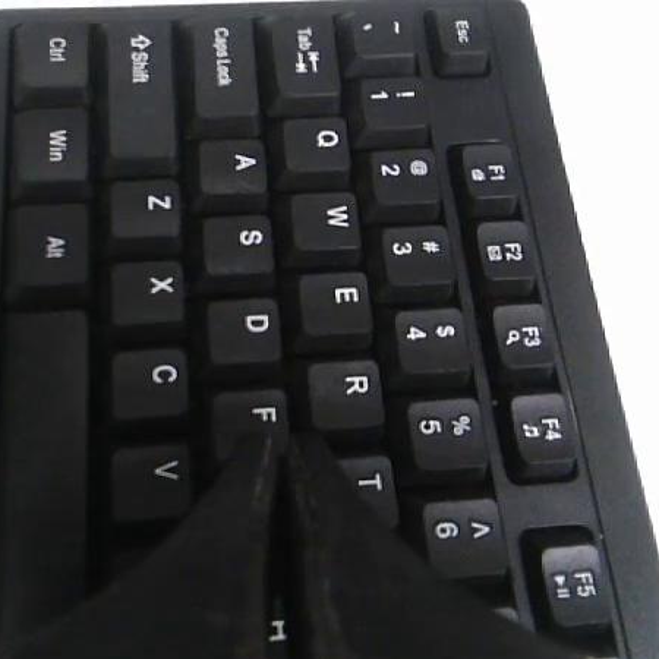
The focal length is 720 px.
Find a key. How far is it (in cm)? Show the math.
Location: (49, 235)
Endpoints: (48, 207), (48, 305)
Apparent size = 305 - 207 = 98 px
Real size ≈ 2.1 cm
Depth = focal length * real size / apparent size = 720 * 2.1 / 98 = 15.4 cm
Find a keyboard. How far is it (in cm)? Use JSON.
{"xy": [218, 223], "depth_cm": 15.2}
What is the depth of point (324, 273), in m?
0.151
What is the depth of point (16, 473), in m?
0.135
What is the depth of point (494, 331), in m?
0.147
